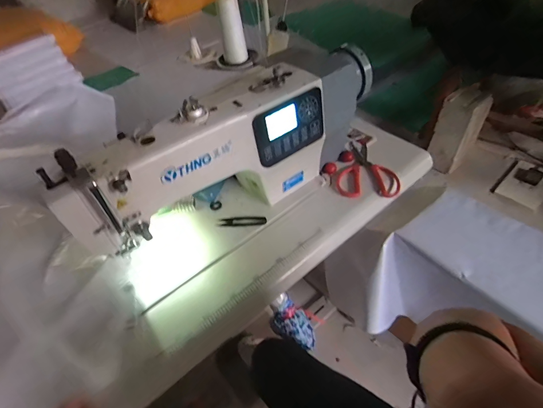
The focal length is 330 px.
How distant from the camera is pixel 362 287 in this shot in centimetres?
100.0

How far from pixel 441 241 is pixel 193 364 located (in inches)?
25.54

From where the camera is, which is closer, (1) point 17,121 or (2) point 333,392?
(2) point 333,392

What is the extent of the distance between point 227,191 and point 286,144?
0.193 m

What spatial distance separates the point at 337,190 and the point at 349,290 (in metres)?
0.451

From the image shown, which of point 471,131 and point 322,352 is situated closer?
point 322,352

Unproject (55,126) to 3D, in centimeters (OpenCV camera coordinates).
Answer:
(-84.5, -30.3, 129.2)

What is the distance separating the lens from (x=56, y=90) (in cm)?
126.5

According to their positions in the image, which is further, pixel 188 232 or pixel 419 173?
pixel 419 173

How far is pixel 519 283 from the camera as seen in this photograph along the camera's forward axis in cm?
74.9

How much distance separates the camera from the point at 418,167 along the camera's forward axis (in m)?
0.774

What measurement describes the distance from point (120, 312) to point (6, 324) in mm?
158

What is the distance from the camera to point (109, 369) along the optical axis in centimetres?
47.3

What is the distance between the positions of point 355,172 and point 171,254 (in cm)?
42.7

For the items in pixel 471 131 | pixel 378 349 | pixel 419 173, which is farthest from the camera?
pixel 471 131

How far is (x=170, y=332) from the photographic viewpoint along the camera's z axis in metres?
0.521

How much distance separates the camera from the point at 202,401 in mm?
1144

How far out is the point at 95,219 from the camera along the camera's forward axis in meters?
0.448

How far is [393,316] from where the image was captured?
1067mm

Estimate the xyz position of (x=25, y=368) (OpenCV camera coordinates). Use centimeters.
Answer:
(-34.1, 22.8, 45.8)

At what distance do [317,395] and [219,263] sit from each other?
30.4cm

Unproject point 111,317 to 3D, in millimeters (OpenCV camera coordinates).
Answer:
(-256, 181, 527)

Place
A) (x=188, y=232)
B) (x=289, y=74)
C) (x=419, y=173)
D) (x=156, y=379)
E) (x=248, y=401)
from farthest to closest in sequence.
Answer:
(x=248, y=401)
(x=419, y=173)
(x=188, y=232)
(x=289, y=74)
(x=156, y=379)
